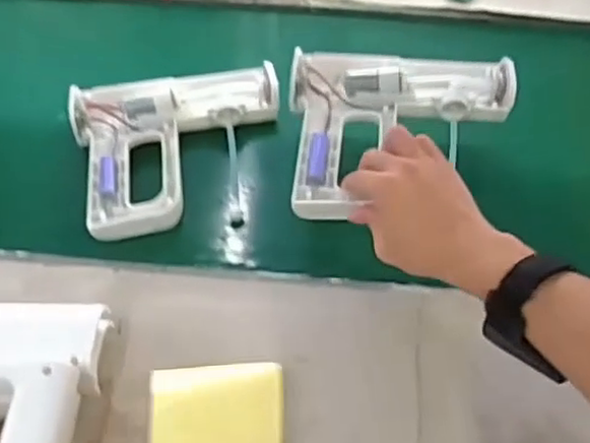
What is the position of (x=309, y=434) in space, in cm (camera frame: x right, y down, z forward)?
(1.1, 16.6, 52.9)

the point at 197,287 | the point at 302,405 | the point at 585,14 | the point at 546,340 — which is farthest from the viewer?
the point at 585,14

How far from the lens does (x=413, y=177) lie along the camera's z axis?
50.1 centimetres

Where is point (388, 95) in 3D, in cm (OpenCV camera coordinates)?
(9.0, -12.2, 65.5)

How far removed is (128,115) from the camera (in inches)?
27.86

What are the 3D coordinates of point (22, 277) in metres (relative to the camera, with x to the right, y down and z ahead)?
(-0.238, 0.049, 0.594)

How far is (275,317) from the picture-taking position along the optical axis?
1.943 ft

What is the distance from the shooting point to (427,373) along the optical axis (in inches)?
21.29

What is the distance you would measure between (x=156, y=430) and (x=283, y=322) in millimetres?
151

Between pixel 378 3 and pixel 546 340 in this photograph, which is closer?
pixel 546 340

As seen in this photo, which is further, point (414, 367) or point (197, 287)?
point (197, 287)

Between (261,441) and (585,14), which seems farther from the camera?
(585,14)

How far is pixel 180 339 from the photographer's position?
0.576 metres

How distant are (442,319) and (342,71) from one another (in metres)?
0.264

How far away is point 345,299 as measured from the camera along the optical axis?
1.953 feet

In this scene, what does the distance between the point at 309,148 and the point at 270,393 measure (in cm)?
22.5

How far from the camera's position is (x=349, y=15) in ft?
2.849

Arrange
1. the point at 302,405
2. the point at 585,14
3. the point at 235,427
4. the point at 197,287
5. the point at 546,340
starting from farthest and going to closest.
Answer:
the point at 585,14 > the point at 197,287 > the point at 302,405 > the point at 235,427 > the point at 546,340

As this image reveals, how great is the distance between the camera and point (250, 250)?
2.424 ft

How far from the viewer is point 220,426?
493 mm

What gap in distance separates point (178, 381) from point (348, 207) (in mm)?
199

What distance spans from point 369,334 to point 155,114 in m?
0.324

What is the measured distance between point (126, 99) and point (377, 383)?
15.50 inches
